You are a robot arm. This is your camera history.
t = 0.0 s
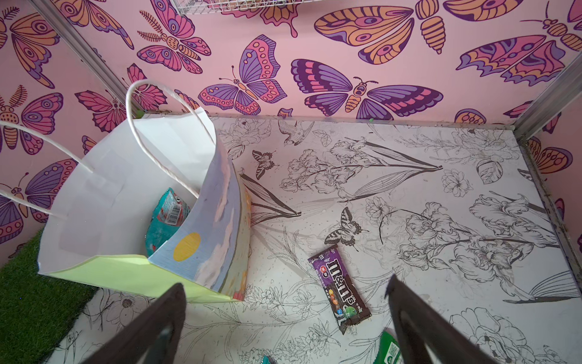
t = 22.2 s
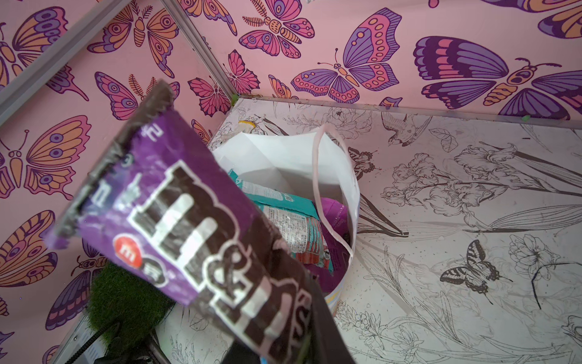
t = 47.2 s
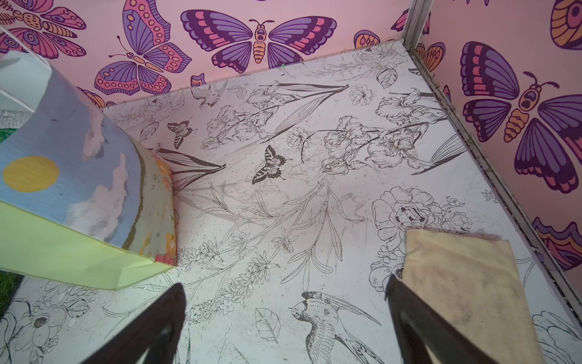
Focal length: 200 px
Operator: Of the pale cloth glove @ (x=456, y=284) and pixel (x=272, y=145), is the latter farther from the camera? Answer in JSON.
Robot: {"value": true}
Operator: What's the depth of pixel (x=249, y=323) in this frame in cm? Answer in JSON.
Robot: {"value_cm": 30.0}
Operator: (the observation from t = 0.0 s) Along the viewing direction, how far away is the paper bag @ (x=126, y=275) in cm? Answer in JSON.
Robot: {"value_cm": 21.2}
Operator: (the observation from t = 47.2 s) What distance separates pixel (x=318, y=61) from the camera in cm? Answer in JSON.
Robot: {"value_cm": 54.7}
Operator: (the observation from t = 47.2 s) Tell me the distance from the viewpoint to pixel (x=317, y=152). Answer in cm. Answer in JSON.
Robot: {"value_cm": 41.6}
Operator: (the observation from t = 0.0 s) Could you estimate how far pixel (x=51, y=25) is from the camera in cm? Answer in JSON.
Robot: {"value_cm": 55.0}
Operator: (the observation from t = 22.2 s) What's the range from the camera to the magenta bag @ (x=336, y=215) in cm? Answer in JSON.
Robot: {"value_cm": 31.4}
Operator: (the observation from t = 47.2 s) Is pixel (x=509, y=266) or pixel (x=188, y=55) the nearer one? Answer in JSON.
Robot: {"value": "pixel (x=509, y=266)"}
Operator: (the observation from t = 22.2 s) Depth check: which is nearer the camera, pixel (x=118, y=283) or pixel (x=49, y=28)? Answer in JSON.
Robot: {"value": "pixel (x=49, y=28)"}
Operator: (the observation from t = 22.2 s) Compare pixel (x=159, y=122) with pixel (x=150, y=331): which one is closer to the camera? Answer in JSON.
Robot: {"value": "pixel (x=159, y=122)"}
